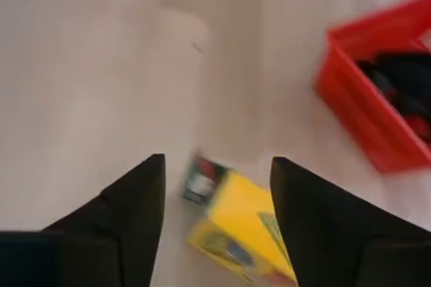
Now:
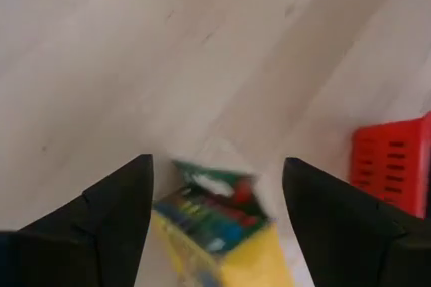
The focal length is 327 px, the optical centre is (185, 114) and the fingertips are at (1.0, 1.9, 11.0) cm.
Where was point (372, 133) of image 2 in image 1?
[324, 70]
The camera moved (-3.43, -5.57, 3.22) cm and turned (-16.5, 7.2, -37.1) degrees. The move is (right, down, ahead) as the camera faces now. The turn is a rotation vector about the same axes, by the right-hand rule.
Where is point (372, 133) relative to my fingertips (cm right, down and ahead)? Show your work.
In image 1: (324, 70)
Lens distortion: small
Corrected for the turn = (324, 70) rotated by (16.5, -7.2, 37.1) degrees = (312, 62)
Disparity in y = 62 - 133 = -71 px
Pixels from centre = 62 - 114 = -52 px
Depth = (focal length * move down - pixels from centre * move ahead) / disparity = (327 * (-5.57) - (-52) * 3.22) / (-71) = (-1821.39 - (-167.44)) / (-71) = -1653.95 / (-71) = 23.3 cm
Right of the camera = (x - centre x) * depth / focal length = (372 - 185) * 23.3 / 327 = 13.3 cm
Down from the camera = (y - centre y) * depth / focal length = (133 - 114) * 23.3 / 327 = 1.4 cm
From the fingertips = (right, down, depth) - fingertips = (13.3, 1.4, 23.3) - (1.0, 1.9, 11.0) = (12.3, -0.5, 12.3) cm
Between the fingers? no
